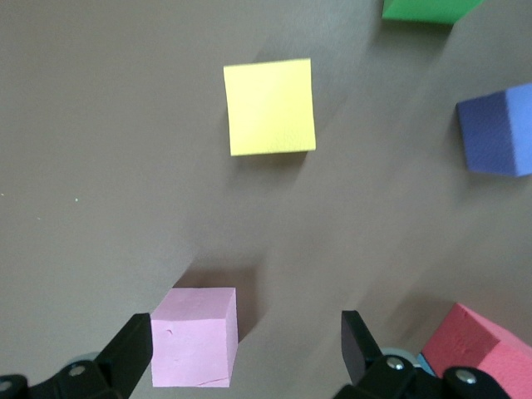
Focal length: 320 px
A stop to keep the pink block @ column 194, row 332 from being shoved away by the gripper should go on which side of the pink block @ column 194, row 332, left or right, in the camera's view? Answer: left
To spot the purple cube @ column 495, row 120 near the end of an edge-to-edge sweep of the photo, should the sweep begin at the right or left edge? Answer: left
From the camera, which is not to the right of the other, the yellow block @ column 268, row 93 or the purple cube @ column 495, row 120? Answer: the yellow block
